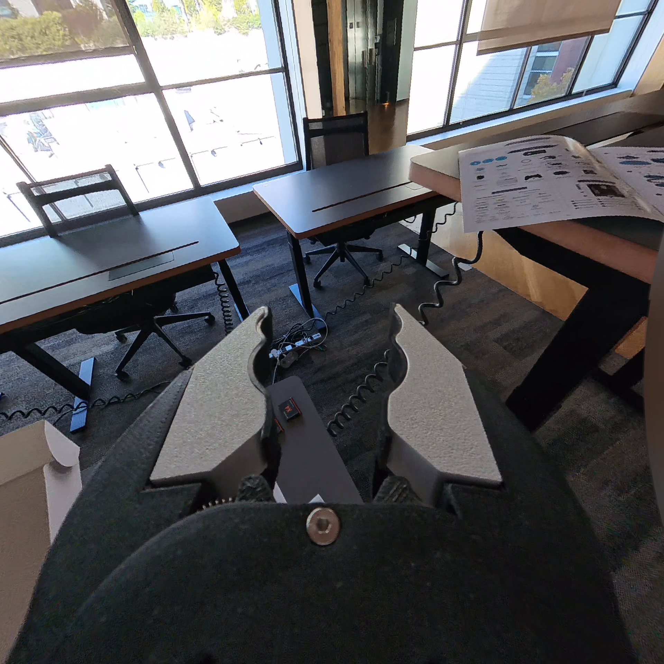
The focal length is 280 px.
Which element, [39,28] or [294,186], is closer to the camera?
[294,186]

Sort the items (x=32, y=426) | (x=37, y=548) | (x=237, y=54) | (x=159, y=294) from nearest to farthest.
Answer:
1. (x=37, y=548)
2. (x=32, y=426)
3. (x=159, y=294)
4. (x=237, y=54)

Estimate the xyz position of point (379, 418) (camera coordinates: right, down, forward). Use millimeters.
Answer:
(240, 442, 1417)

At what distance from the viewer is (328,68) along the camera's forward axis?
2272 millimetres

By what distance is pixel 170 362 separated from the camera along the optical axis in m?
1.797

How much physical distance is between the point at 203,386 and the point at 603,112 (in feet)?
3.211

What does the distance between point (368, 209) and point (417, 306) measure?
85.2cm

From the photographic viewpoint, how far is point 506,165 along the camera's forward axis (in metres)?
0.422

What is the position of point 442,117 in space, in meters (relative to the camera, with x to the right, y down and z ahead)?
(1.473, -2.856, 3.702)

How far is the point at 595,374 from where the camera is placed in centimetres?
143.6

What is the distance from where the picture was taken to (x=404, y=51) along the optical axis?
7.970 ft

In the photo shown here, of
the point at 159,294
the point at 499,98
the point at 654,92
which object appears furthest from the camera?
the point at 499,98

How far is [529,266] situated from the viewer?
7.038ft

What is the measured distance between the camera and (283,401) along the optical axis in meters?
0.731

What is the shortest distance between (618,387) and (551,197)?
1.593m

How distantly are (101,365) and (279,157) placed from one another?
9.016 ft

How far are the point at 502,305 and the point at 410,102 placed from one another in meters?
3.047

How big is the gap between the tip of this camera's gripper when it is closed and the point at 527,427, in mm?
656

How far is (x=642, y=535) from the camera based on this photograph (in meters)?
1.010

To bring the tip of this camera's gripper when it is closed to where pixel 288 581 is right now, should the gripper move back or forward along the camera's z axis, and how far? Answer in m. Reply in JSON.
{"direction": "back", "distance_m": 0.109}

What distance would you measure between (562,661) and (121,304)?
4.873 ft

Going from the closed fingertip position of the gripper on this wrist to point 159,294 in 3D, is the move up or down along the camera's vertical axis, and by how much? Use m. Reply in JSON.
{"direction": "up", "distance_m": 0.150}

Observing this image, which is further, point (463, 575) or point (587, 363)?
point (587, 363)

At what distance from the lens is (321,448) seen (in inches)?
25.04

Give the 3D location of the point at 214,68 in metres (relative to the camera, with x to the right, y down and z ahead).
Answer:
(-1.043, -2.343, 2.476)

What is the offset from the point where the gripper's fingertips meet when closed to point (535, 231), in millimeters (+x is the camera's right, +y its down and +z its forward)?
(263, -115, 207)

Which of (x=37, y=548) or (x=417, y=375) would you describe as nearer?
(x=417, y=375)
